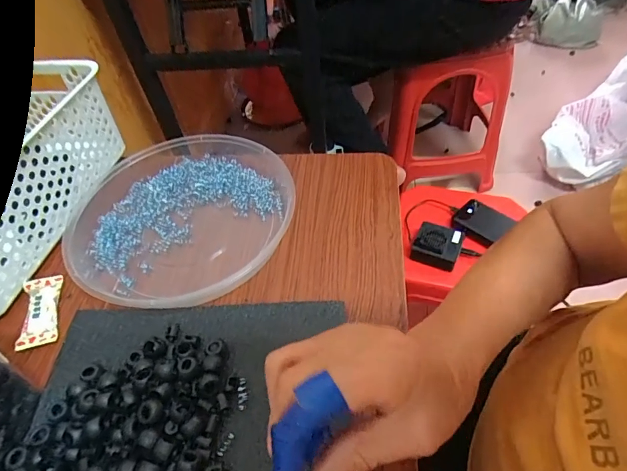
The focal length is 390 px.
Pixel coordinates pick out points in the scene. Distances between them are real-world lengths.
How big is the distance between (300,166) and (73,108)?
0.851ft

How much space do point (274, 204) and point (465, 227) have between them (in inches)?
16.86

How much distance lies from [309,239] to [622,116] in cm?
134.8

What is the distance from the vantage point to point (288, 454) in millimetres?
169

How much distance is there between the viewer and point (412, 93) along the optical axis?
1.003 metres

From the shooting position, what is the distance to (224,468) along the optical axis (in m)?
0.268

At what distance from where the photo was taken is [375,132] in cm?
115.6

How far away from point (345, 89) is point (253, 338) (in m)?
0.826

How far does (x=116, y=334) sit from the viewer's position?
34.7cm

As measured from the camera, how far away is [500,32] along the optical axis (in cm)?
81.6

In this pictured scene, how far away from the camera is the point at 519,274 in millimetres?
287

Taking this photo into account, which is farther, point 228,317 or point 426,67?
point 426,67

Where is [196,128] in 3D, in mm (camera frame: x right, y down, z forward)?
(-429, -392, 1422)

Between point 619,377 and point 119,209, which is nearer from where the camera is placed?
point 619,377

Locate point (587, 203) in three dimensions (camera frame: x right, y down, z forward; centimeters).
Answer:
(21.1, -2.5, 29.9)

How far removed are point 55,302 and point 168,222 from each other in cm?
13.2

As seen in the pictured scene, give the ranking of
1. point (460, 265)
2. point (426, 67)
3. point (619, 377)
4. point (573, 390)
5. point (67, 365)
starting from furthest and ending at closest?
point (426, 67), point (460, 265), point (67, 365), point (573, 390), point (619, 377)

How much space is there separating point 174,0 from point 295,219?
22.10 inches

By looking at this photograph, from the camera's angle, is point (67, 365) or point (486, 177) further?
point (486, 177)

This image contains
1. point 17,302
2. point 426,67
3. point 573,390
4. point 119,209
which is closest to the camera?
point 573,390

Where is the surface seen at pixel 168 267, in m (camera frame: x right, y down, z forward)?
(-0.149, 0.033, 0.399)

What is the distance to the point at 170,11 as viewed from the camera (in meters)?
0.719

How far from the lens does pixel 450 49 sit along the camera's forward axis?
84.5 cm
